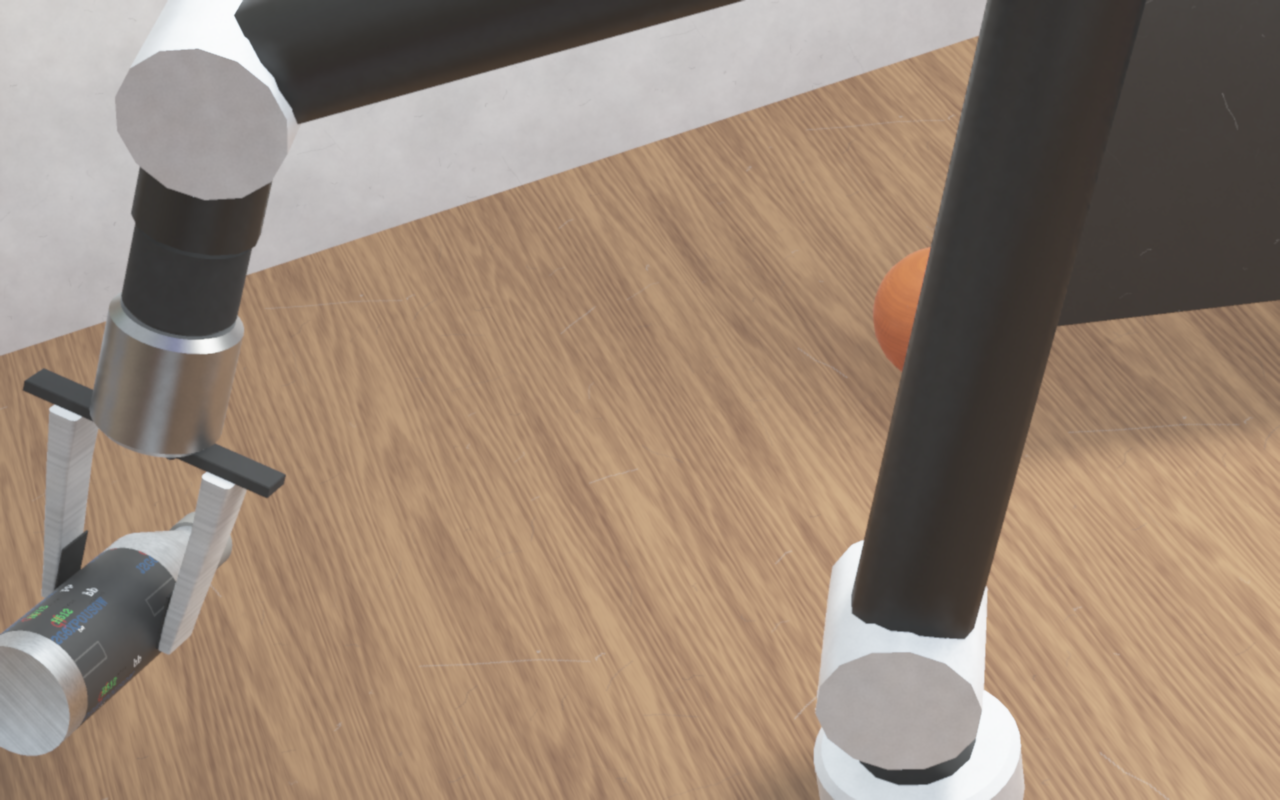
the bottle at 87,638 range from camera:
1.1 m.
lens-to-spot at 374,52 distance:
1.0 m.
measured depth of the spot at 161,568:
1.2 m.
